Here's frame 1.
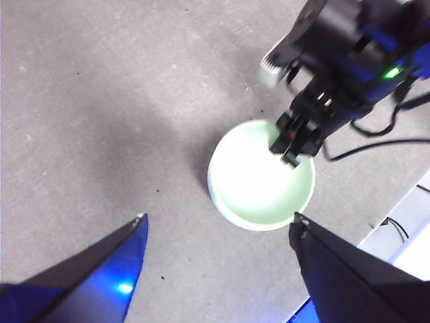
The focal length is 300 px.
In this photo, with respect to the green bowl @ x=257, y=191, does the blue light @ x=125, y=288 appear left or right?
left

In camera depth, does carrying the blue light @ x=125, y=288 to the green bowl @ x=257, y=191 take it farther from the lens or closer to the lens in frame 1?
farther

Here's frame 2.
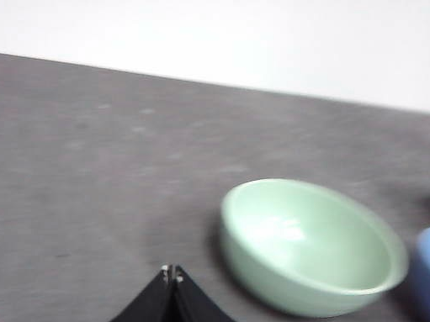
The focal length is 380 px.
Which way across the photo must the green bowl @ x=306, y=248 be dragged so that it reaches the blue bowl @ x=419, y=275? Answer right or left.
right

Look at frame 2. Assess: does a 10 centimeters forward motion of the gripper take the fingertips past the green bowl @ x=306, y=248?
no

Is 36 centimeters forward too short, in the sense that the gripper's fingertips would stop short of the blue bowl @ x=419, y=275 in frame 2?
no

